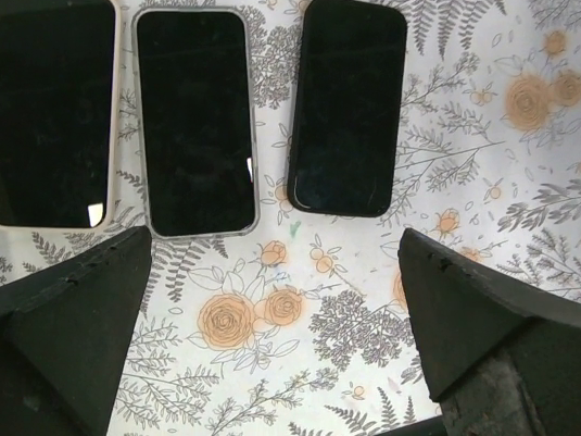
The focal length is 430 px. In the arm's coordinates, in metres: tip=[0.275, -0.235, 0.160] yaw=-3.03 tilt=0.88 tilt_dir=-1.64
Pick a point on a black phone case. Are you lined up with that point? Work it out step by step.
Black phone case: at (295, 203)
Going straight down, the gripper lands at: (229, 211)
Gap right in the picture ≈ 0.048 m
Gap up in the picture ≈ 0.005 m
Picture right, in the arm's axes = (cos(yaw), sin(yaw)) = (cos(-3.03), sin(-3.03)) = (-0.994, -0.111)
Picture up, in the arm's axes = (-sin(yaw), cos(yaw)) = (0.111, -0.994)
Move = gap right × picture right + gap up × picture up = 0.048 × (-0.994, -0.111) + 0.005 × (0.111, -0.994) = (-0.047, -0.010) m
New position = tip + move = (0.275, -0.235) + (-0.047, -0.010) = (0.228, -0.245) m
Distance to move = √((-0.047)² + (-0.010)²) = 0.048 m
Lined up (within 0.02 m)? 0.048 ≥ 0.02, so no
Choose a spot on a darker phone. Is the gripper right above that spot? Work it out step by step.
Darker phone: at (354, 40)
Going straight down, the gripper lands at: (229, 211)
Gap right in the picture ≈ 0.087 m
Gap up in the picture ≈ 0.121 m
Picture right, in the arm's axes = (cos(yaw), sin(yaw)) = (cos(-3.03), sin(-3.03)) = (-0.994, -0.111)
Picture up, in the arm's axes = (-sin(yaw), cos(yaw)) = (0.111, -0.994)
Move = gap right × picture right + gap up × picture up = 0.087 × (-0.994, -0.111) + 0.121 × (0.111, -0.994) = (-0.073, -0.130) m
New position = tip + move = (0.275, -0.235) + (-0.073, -0.130) = (0.202, -0.365) m
Distance to move = √((-0.073)² + (-0.130)²) = 0.149 m
Lined up (within 0.02 m)? 0.149 ≥ 0.02, so no
